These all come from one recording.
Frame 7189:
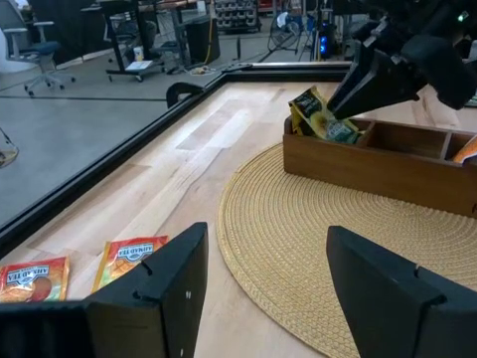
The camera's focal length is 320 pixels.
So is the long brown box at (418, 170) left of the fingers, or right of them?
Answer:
Right
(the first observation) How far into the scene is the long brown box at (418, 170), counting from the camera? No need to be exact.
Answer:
297 mm
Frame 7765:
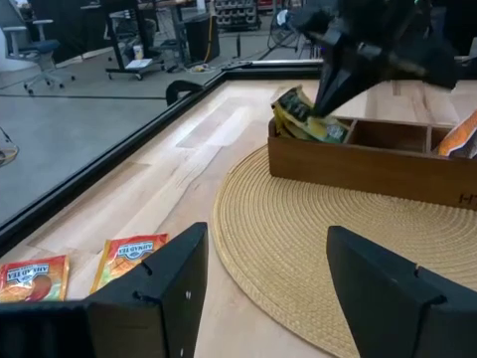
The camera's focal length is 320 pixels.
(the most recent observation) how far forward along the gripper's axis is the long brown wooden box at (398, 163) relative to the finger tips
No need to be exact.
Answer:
196 mm
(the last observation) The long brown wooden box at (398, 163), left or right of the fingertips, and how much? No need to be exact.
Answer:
Right by 138 mm
